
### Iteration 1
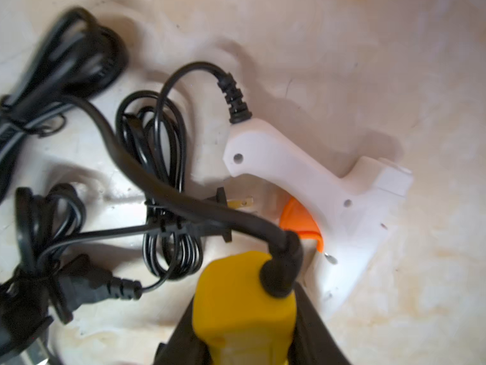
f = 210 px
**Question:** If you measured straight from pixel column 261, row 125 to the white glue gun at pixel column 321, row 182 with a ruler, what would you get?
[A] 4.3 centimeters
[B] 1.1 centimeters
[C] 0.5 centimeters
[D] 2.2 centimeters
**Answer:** A

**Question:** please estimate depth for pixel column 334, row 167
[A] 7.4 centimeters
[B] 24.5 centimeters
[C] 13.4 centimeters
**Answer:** C


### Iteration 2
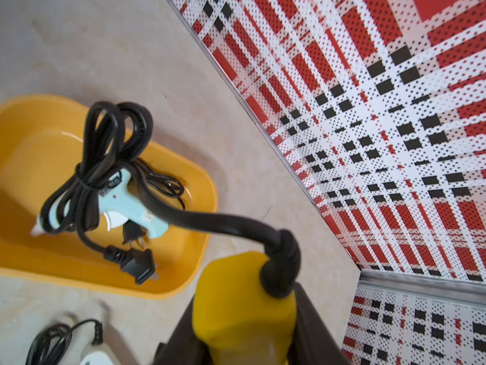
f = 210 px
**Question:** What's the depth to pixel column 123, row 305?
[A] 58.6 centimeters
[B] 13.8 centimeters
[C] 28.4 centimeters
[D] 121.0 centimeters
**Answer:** C

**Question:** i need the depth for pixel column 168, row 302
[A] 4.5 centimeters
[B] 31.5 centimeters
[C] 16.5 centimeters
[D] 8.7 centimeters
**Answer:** B

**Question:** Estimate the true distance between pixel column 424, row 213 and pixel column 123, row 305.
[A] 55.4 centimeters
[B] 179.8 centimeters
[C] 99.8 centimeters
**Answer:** A


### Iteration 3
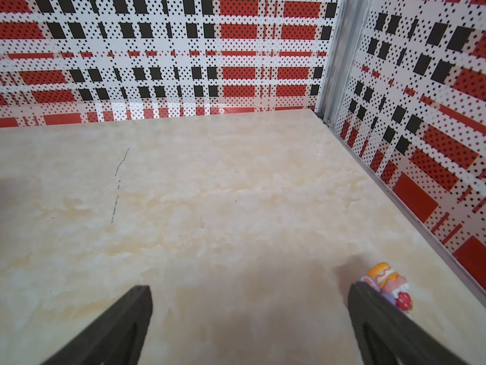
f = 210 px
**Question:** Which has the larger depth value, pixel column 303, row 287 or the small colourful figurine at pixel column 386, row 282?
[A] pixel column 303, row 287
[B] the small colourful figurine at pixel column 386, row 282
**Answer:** A

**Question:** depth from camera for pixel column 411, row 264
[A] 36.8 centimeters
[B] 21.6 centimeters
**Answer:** B

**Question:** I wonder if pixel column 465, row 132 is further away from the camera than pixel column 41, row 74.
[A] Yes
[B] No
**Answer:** B

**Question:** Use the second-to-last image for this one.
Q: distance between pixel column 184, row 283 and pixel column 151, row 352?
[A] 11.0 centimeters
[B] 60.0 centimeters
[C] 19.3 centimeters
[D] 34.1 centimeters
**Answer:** A

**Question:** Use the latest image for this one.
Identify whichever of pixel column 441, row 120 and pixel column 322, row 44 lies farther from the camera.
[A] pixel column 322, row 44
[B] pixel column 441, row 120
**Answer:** A

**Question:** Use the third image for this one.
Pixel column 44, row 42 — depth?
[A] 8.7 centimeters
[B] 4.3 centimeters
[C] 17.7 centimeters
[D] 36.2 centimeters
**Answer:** D

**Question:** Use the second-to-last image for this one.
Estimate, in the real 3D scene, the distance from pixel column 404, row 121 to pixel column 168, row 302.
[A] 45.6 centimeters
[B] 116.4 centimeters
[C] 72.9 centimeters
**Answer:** A

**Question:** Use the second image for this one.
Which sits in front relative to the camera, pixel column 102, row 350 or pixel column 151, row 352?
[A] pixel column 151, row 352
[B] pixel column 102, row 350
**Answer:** B

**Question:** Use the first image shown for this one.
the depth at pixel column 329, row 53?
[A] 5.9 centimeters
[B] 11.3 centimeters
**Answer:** B

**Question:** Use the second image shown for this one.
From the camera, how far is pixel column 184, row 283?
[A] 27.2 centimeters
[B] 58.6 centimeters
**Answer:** A

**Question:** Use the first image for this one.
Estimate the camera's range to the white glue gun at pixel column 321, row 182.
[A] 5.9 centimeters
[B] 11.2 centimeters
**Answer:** B

